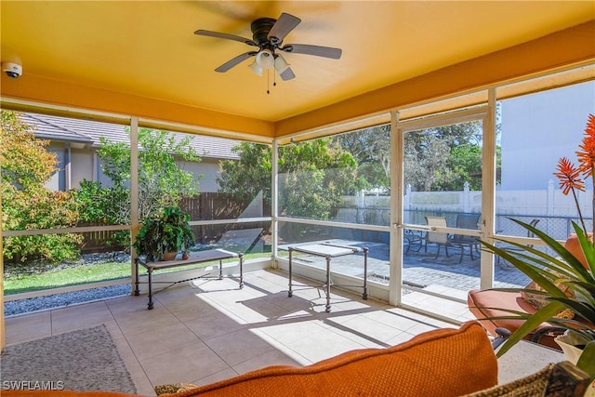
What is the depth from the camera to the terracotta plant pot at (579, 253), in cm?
211.1
